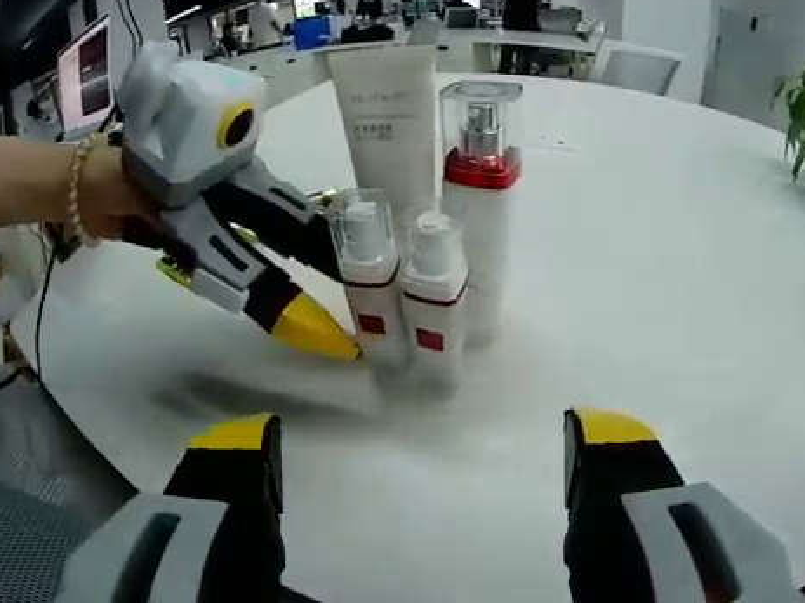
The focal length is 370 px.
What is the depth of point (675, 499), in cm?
4.9
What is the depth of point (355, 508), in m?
0.167
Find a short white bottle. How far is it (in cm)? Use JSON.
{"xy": [433, 273], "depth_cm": 16.9}
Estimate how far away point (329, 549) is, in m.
0.146
